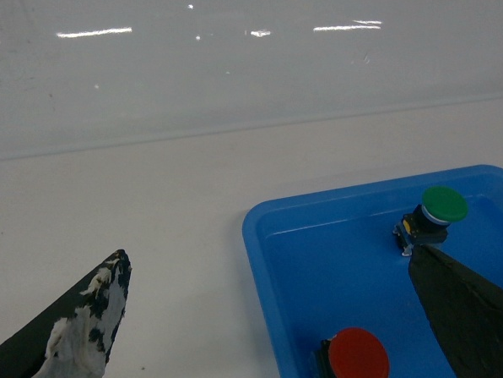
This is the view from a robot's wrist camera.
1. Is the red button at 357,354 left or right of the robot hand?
Right.
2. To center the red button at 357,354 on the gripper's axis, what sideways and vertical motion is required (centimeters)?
Move 6.3 centimeters to the right and 13.4 centimeters down.
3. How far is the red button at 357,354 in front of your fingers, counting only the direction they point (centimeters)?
5.5 centimeters or so.
